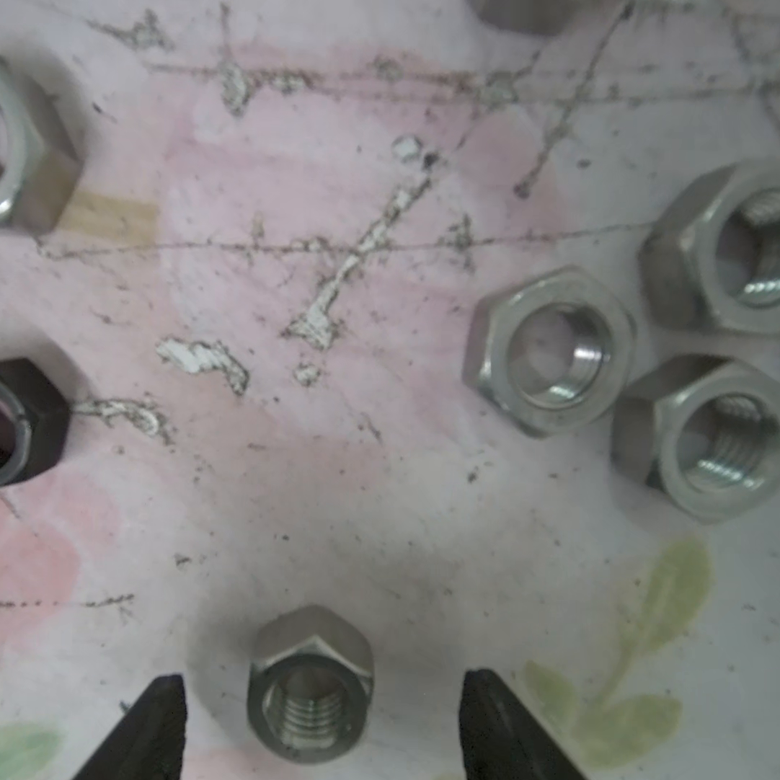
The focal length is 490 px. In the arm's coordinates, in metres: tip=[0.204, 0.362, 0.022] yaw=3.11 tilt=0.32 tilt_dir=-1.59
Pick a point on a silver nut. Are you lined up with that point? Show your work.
Silver nut: pixel (308, 696)
Going straight down, the gripper lands at: (321, 693)
Gap right in the image: about -0.003 m
Gap up in the image: about -0.002 m
Image right, in the arm's axes = (cos(yaw), sin(yaw)) = (cos(3.11), sin(3.11)) = (-1.000, 0.032)
Image up, in the arm's axes = (-sin(yaw), cos(yaw)) = (-0.032, -1.000)
Move = gap right * image right + gap up * image up = -0.003 * (-1.000, 0.032) + (-0.002) * (-0.032, -1.000) = (0.003, 0.002) m
Goal = tip + move = (0.204, 0.362) + (0.003, 0.002) = (0.207, 0.364) m
Distance to move = sqrt(0.003^2 + 0.002^2) = 0.004 m
Lined up (within 0.02 m)? 0.004 < 0.02, so yes
